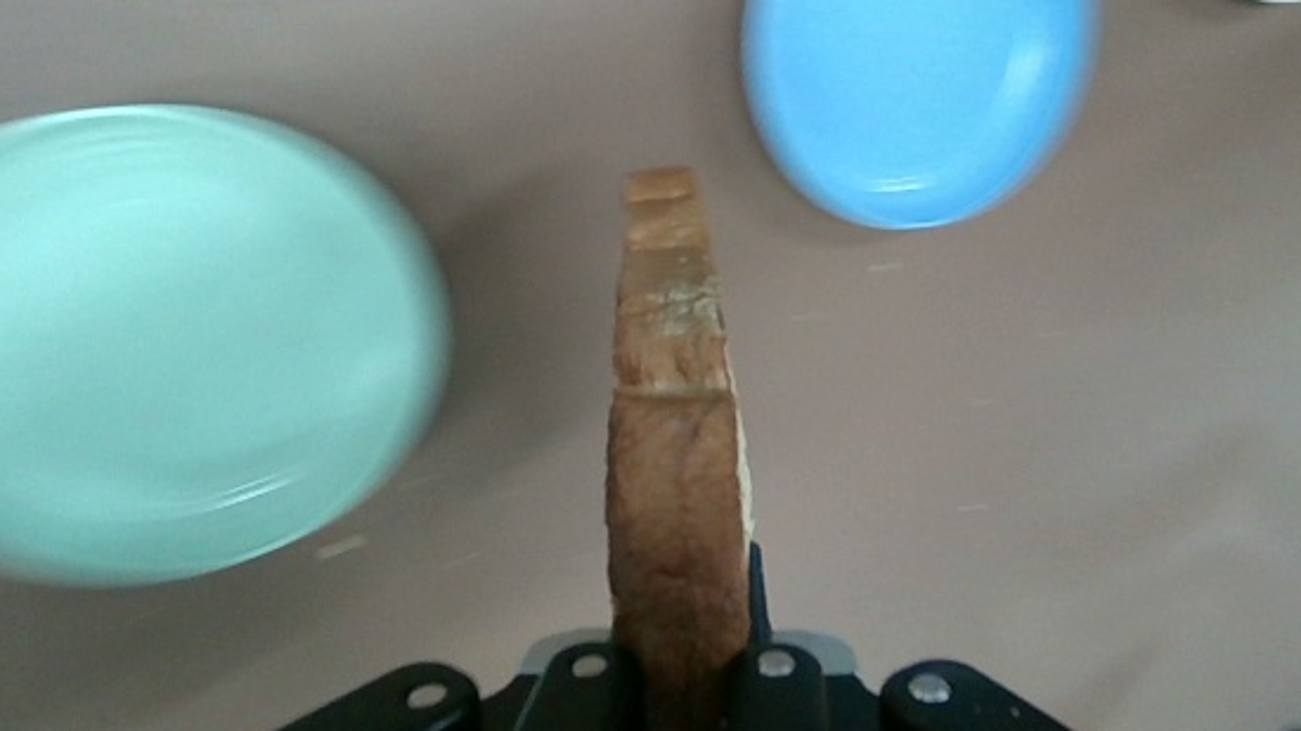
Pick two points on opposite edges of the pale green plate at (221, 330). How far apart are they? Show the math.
Real span ≈ 19.9 cm
Opposite edges: (221, 112), (221, 566)
Apparent span = 566 − 112 = 454 px
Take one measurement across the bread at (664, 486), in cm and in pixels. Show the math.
Real span ≈ 1.8 cm
Opposite edges: (610, 489), (749, 483)
Apparent span = √((749 − 610)² + (489 − 483)²) = 139 px
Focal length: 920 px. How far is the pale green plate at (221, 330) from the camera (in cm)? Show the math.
Depth = focal length × real span / apparent span = 920 × 19.9 / 454 = 40.3 cm
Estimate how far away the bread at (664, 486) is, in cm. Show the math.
Depth = focal length × real span / apparent span = 920 × 1.8 / 139 = 11.9 cm
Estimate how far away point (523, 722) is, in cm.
10.3
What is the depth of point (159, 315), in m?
0.38
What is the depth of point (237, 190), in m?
0.38
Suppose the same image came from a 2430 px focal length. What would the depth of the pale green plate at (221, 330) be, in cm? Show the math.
Depth = focal length × real span / apparent span = 2430 × 19.9 / 454 = 106.5 cm
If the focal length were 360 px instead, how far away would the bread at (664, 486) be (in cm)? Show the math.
Depth = focal length × real span / apparent span = 360 × 1.8 / 139 = 4.7 cm
